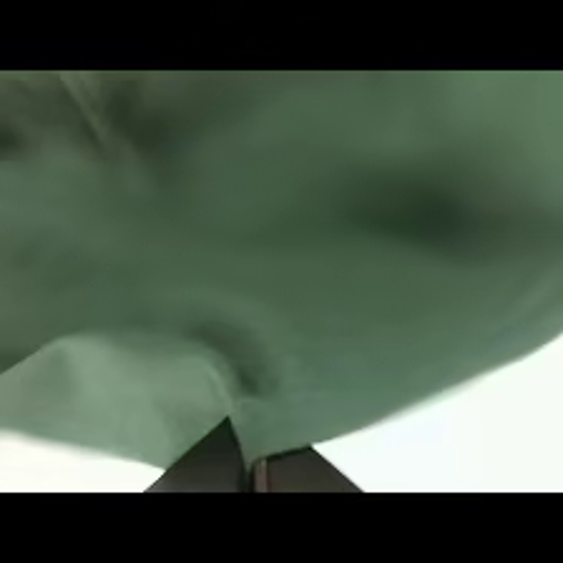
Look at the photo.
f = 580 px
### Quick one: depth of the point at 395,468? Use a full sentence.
In camera coordinates, the point at 395,468 has a depth of 36cm.

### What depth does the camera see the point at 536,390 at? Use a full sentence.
Measured from the camera, the point at 536,390 is 32cm away.

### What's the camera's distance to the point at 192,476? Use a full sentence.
The estimated depth of the point at 192,476 from the camera is 14cm.

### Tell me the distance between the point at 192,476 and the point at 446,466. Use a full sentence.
Between the point at 192,476 and the point at 446,466, the distance is 25cm.

